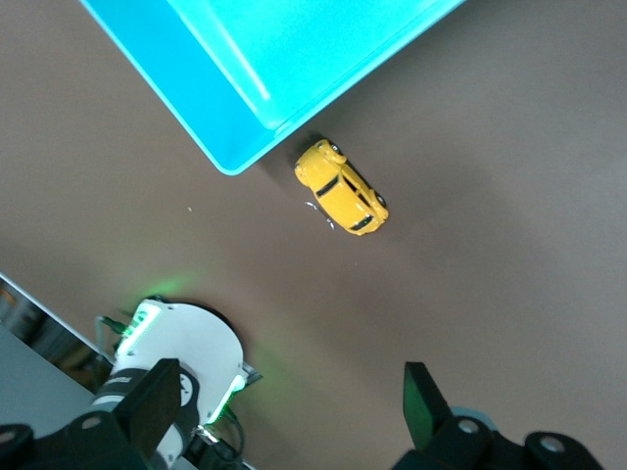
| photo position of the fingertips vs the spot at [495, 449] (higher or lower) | higher |
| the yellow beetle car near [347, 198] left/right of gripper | right |
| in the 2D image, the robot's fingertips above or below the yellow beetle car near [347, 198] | below |
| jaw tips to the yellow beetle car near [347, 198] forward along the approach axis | 0.203 m |
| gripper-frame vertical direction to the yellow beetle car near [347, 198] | up |
